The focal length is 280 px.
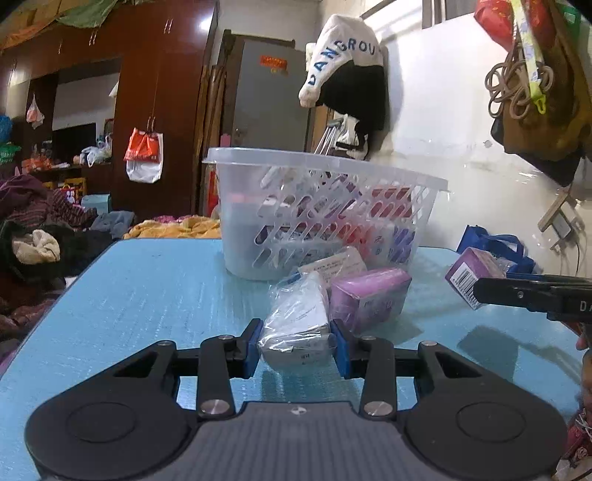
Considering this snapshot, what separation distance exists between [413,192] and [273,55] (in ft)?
8.974

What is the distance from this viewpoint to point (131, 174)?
1963 millimetres

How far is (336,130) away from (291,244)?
1.719m

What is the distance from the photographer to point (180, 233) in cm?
112.5

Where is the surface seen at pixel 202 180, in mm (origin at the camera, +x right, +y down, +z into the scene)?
(-859, -763, 2367)

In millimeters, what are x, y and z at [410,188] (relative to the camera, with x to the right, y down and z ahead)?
(125, -81, 275)

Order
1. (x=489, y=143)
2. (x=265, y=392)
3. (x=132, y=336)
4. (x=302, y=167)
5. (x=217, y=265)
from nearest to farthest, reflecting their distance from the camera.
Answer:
1. (x=265, y=392)
2. (x=132, y=336)
3. (x=302, y=167)
4. (x=217, y=265)
5. (x=489, y=143)

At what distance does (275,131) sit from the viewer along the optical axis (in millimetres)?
2494

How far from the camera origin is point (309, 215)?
0.859 ft

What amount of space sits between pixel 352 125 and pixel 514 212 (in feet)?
3.241

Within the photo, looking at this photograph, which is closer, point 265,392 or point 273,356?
point 273,356

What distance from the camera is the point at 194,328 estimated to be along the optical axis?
0.646 ft

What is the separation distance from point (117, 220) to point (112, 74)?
2064mm

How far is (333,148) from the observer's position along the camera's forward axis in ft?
5.758

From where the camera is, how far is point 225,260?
0.291 m

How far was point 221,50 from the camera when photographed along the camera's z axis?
213.2 cm

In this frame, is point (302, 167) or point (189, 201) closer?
point (302, 167)

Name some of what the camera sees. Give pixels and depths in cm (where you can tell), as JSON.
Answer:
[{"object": "jacket", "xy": [344, 67], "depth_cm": 108.3}, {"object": "flat white packet", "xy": [333, 263], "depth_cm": 24.5}, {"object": "clear slotted basket", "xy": [326, 207]}, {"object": "blue table", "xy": [148, 296], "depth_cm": 22.7}, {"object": "pink-purple pack", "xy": [370, 296], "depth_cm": 19.9}]
